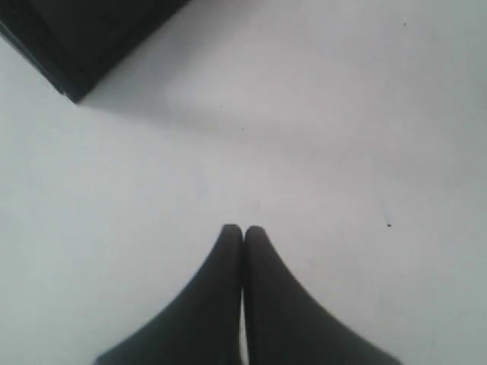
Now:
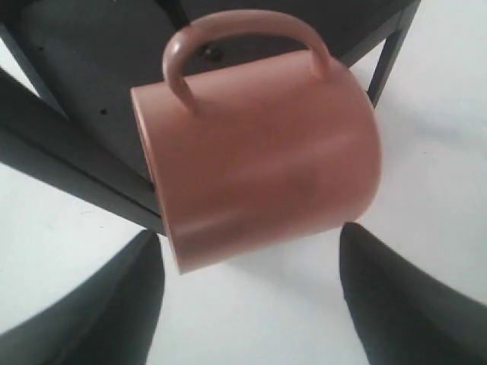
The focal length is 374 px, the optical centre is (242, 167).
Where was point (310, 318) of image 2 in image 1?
[217, 147]
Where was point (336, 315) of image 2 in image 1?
[243, 138]
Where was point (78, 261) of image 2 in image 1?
out of view
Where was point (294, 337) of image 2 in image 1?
[202, 166]
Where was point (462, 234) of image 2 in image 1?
[353, 45]
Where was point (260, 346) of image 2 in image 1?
[169, 182]
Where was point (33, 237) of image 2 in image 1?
out of view
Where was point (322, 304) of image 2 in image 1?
[227, 132]
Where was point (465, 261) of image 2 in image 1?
[359, 66]
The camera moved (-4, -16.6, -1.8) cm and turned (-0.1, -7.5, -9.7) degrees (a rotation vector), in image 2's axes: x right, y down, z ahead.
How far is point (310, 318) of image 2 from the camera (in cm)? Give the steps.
Match in image 1: (217, 147)
Lens distortion: small
Without the rotation = (217, 147) rotated by (0.1, 7.5, 9.7) degrees = (270, 147)
Shift in y = 147 − 318 = -171 px
Pixels from centre = 147 − 167 = -20 px
Depth = (focal length × move down − pixels from centre × move ahead) ÷ shift = (374 × (-16.6) − (-20) × (-1.8)) ÷ (-171) = (-6208.4 − 36) ÷ (-171) = -6244.4 ÷ (-171) = 36.5 cm
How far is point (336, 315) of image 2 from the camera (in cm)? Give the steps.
Match in image 1: (243, 138)
Lens distortion: small
Without the rotation = (243, 138) rotated by (0.1, 7.5, 9.7) degrees = (297, 142)
Shift in y = 142 − 315 = -173 px
Pixels from centre = 142 − 167 = -25 px
Depth = (focal length × move down − pixels from centre × move ahead) ÷ shift = (374 × (-16.6) − (-25) × (-1.8)) ÷ (-173) = (-6208.4 − 45) ÷ (-173) = -6253.4 ÷ (-173) = 36.1 cm
